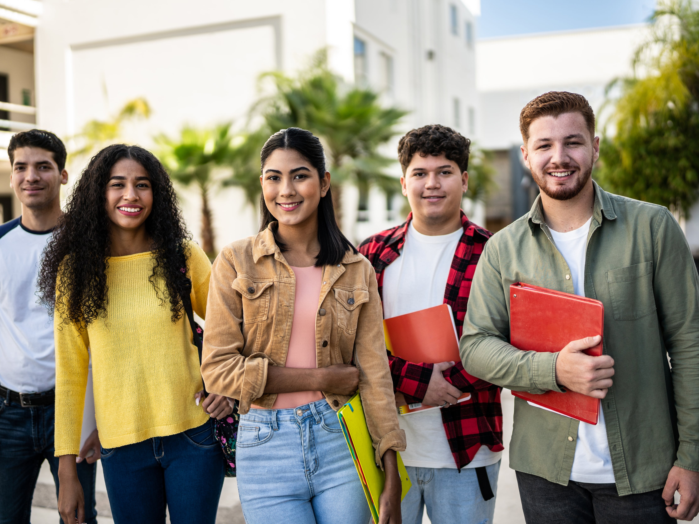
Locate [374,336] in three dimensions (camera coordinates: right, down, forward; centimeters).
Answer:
(8, 25, 200)

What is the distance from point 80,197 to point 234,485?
2533mm

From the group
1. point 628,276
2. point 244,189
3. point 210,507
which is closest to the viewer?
point 628,276

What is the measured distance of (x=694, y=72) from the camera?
13713mm

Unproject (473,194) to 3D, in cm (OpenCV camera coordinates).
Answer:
(421, -229, 2043)

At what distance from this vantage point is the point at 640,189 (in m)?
14.4

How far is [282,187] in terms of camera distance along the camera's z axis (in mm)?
1948

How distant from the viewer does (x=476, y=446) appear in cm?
221

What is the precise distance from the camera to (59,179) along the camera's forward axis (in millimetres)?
2769

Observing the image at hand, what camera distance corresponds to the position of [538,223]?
202 cm

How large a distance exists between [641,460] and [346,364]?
0.94 m

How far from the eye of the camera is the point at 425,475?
2.28m

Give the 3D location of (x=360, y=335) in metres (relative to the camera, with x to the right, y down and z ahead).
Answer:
(0.04, 0.25, 2.01)

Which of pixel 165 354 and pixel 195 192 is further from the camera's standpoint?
pixel 195 192

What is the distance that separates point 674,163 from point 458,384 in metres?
13.9

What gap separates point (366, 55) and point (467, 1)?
11.7 metres

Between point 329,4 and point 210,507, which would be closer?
point 210,507

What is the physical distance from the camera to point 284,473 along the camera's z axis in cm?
183

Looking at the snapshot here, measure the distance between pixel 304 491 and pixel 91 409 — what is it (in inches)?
35.4

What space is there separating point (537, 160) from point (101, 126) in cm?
1737

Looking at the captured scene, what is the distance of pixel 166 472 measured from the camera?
2.16 m

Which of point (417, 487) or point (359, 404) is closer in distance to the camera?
point (359, 404)

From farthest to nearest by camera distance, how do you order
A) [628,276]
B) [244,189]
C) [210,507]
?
[244,189] → [210,507] → [628,276]
